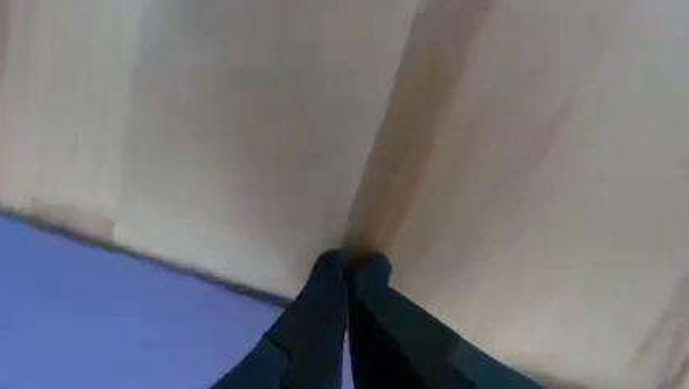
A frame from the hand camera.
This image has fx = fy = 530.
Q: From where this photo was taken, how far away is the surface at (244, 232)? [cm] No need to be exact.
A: 10 cm
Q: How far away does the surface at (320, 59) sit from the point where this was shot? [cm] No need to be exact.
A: 9 cm
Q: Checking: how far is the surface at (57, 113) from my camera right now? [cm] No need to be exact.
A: 9 cm
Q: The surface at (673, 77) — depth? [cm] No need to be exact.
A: 9 cm
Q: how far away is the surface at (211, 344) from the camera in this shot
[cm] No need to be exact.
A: 11 cm
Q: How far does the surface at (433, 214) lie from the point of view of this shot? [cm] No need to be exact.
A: 10 cm
